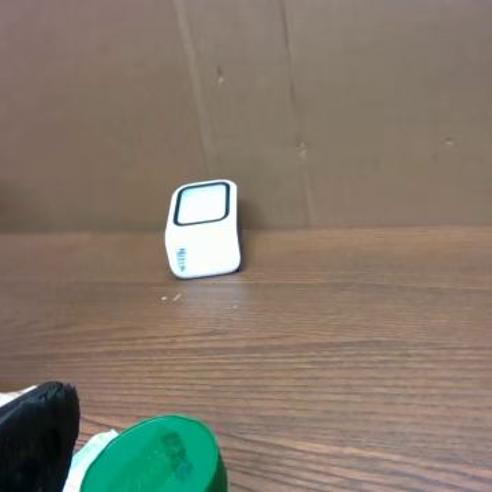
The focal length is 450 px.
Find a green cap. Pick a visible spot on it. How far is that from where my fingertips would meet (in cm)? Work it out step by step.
Where the fingertips would meet: pixel (291, 407), depth ≈ 9.5 cm
Green cap: pixel (161, 458), depth ≈ 21.5 cm
Forward = object depth - fingertip depth = 21.5 - 9.5 = 12.0 cm
Right of the fingertips ≈ -6.4 cm
Down from the fingertips ≈ 7.0 cm
Total distance = sqrt(forward^2 + right^2 + down^2) = sqrt(12.0^2 + (-6.4)^2 + 7.0^2) = 15.3 cm
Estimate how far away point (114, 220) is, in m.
0.758
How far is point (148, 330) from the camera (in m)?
0.465
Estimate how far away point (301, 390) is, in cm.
35.8
